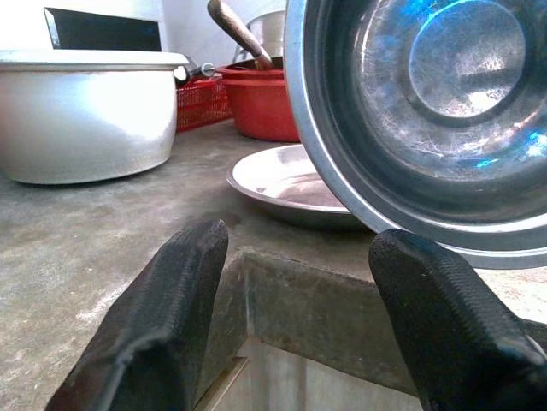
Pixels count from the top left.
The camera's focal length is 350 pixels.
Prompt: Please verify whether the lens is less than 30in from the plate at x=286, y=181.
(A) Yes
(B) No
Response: (A) Yes

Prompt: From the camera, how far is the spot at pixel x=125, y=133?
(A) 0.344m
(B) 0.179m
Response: (A) 0.344m

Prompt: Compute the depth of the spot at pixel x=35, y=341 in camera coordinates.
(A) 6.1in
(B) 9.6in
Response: (A) 6.1in

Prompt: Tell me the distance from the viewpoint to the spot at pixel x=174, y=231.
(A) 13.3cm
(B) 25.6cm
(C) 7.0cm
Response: (B) 25.6cm

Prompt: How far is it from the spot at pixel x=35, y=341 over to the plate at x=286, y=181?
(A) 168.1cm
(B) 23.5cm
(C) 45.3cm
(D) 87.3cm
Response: (B) 23.5cm

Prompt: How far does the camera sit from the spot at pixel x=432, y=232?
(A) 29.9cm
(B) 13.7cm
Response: (B) 13.7cm

